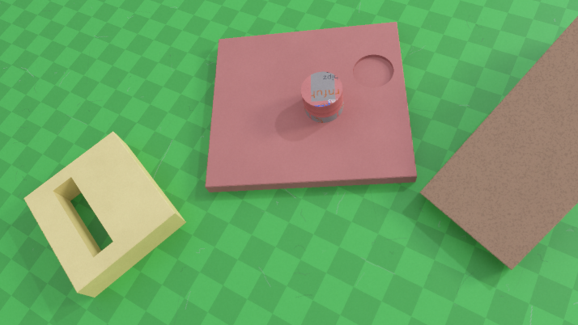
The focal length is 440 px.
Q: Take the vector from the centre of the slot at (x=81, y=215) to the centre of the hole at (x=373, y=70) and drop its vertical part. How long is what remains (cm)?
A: 23 cm.
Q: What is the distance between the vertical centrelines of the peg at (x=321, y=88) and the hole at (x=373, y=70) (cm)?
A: 5 cm.
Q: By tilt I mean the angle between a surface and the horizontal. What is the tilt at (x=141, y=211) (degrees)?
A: 0 degrees.
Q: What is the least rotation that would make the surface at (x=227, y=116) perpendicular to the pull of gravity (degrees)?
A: 0 degrees.
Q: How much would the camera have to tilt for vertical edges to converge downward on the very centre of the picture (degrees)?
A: 26 degrees.
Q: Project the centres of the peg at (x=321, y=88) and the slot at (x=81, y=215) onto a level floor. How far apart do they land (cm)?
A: 19 cm.
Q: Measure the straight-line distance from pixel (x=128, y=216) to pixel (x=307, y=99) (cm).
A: 14 cm.
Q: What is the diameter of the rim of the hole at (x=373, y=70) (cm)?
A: 3 cm.
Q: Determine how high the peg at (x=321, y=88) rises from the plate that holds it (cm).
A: 2 cm.
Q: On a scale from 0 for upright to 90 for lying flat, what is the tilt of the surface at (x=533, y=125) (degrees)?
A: 67 degrees.
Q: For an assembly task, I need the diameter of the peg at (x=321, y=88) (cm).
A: 3 cm.
